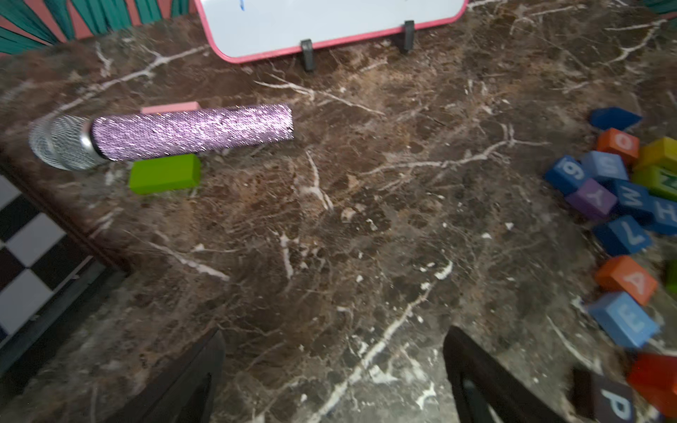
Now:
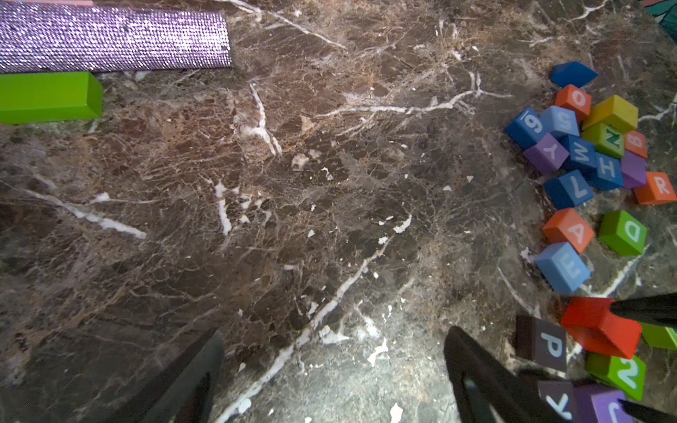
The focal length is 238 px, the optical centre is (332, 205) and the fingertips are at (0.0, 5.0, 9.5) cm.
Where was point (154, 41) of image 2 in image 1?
[240, 129]
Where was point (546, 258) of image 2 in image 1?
[601, 309]
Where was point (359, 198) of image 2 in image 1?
[401, 246]
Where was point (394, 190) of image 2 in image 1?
[434, 238]
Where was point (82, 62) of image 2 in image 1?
[190, 148]
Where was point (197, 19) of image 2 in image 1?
[270, 110]
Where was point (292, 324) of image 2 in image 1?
[345, 362]
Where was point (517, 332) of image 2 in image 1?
[576, 388]
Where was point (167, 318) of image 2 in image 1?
[244, 349]
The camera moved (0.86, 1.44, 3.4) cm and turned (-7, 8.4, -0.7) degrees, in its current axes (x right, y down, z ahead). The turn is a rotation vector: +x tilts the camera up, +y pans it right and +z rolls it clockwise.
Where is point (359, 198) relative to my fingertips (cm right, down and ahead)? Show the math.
Match in image 1: (401, 246)
Lens distortion: small, but non-square pixels can throw off triangulation
Estimated depth ≈ 20.1 cm
Right of the camera = (x - centre x) × depth / focal length = (359 - 332) × 20.1 / 238 = 2.3 cm
Down from the camera = (y - centre y) × depth / focal length = (198 - 205) × 20.1 / 238 = -0.6 cm
From the fingertips = (right, down, depth) - fingertips = (2.3, -0.6, 20.1) - (0.0, 5.0, 9.5) = (2.3, -5.6, 10.6) cm
Between the fingers? no
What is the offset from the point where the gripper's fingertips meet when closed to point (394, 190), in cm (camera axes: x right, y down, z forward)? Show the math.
Match in image 1: (434, 238)
Lens distortion: small, but non-square pixels can throw off triangulation
Estimated depth ≈ 20.9 cm
Right of the camera = (x - centre x) × depth / focal length = (394 - 332) × 20.9 / 238 = 5.4 cm
Down from the camera = (y - centre y) × depth / focal length = (190 - 205) × 20.9 / 238 = -1.3 cm
From the fingertips = (right, down, depth) - fingertips = (5.4, -1.3, 20.9) - (0.0, 5.0, 9.5) = (5.4, -6.3, 11.4) cm
Between the fingers? no
